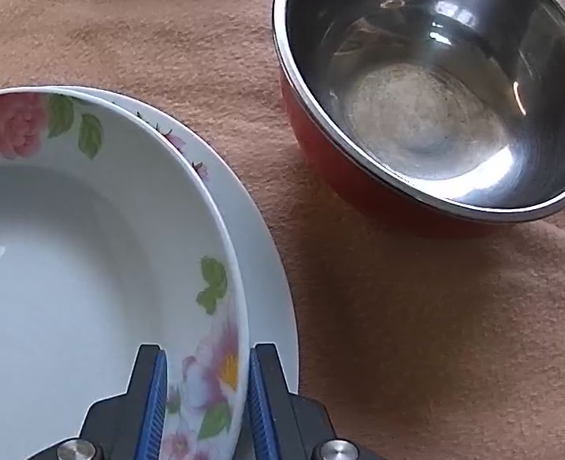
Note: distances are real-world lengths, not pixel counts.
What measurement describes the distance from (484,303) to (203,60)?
0.145 meters

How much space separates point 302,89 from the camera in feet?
0.389

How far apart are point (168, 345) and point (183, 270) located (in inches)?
0.88

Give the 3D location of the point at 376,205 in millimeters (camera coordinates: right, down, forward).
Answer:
(26, -7, 134)

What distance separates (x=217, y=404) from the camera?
114mm

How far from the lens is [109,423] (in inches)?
3.36

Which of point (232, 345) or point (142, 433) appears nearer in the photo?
point (142, 433)

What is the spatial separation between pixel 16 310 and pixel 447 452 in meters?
0.153

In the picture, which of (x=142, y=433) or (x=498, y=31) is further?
(x=498, y=31)

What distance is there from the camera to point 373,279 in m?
0.162

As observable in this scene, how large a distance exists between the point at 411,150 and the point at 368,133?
0.053 feet

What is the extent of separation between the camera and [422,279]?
16.2cm

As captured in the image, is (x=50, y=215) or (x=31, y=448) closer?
(x=31, y=448)

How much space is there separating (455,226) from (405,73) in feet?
0.236

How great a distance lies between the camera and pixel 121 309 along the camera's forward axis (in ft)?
0.481

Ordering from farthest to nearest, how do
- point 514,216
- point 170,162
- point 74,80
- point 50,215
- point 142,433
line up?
1. point 74,80
2. point 50,215
3. point 170,162
4. point 514,216
5. point 142,433

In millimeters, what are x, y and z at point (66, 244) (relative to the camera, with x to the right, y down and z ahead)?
(-73, 5, 155)

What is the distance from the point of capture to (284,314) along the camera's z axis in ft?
0.426

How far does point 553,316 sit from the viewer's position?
15.6 centimetres

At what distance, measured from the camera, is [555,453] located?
138mm

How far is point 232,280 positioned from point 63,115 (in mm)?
82

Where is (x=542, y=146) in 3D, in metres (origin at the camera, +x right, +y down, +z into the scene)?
(0.090, -0.028, 0.148)

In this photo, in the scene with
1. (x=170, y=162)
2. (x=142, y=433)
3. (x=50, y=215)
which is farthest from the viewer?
(x=50, y=215)
